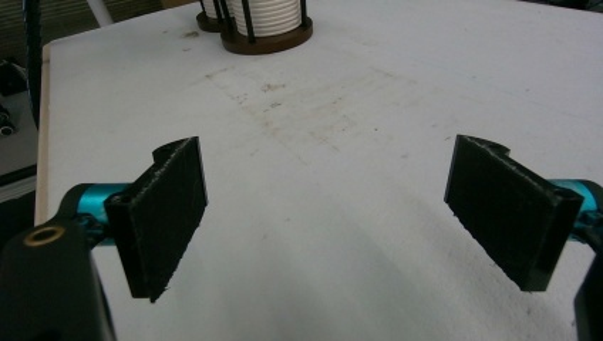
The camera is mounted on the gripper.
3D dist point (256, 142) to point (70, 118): 7 inches.
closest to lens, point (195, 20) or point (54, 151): Point (54, 151).
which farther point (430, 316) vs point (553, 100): Point (553, 100).
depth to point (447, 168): 7 inches.
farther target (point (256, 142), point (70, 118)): Point (70, 118).
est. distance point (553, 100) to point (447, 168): 4 inches.
